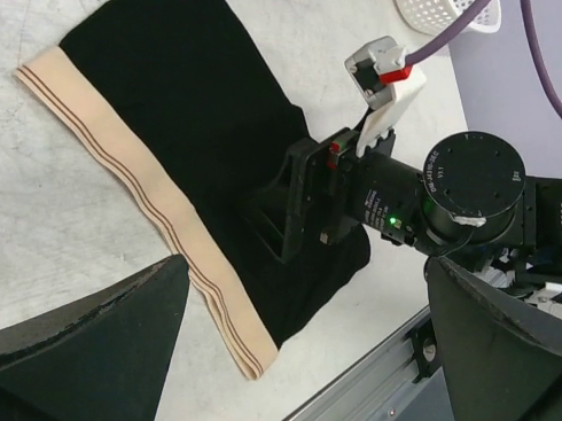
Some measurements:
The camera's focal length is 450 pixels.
Q: How far is it, along the gripper's heading, from the fingertips to the cloth near (162,84) (centimetres)? Reply in plain English.
A: The remaining forward travel before the fingers are even with the cloth near (162,84) is 22.2 cm.
Q: need to line the fingers up with the cloth near (162,84), which way, left or right? Reply in plain English.
A: To reach the cloth near (162,84), the hand has to go left.
